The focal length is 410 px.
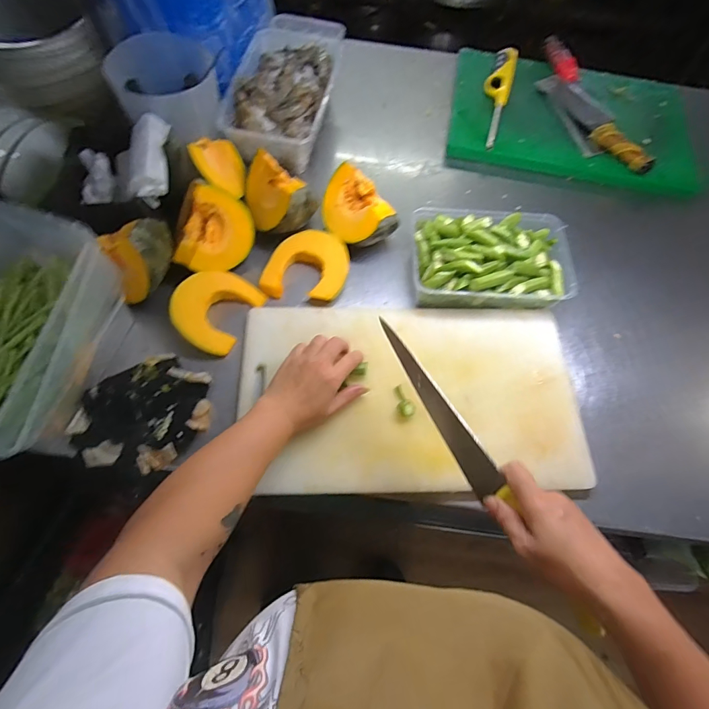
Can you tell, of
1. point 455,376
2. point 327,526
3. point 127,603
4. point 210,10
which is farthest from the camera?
point 327,526

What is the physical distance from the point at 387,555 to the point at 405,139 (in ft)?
3.725

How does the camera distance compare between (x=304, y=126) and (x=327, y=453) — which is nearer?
(x=327, y=453)

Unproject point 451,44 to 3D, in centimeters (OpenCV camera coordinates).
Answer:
(52.0, -166.0, 218.4)

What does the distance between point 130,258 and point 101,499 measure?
547mm

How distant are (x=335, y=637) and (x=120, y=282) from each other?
0.483 m

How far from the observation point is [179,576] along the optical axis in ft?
0.948

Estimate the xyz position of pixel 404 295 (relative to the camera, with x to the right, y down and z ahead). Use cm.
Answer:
(7.4, -8.7, 60.7)

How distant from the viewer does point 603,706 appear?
0.691 ft

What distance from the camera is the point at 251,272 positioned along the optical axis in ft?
2.063

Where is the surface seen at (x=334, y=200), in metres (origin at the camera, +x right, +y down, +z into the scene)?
(-0.030, -0.232, 0.616)

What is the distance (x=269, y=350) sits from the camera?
0.555 metres

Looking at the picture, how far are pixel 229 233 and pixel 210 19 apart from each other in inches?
13.96

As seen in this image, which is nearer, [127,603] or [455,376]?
[127,603]

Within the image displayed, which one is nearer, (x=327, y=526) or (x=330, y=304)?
(x=330, y=304)

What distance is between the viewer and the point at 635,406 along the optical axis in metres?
0.567

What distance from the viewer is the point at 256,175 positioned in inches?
24.35

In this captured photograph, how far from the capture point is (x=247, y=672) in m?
0.215

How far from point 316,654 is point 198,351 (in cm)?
42.3

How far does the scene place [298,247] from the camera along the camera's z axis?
1.971 feet

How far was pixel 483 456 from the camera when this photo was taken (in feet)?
1.353

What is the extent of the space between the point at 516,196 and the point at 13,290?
0.781 m

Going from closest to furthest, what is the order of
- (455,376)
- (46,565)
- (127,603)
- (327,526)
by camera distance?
(127,603), (455,376), (46,565), (327,526)
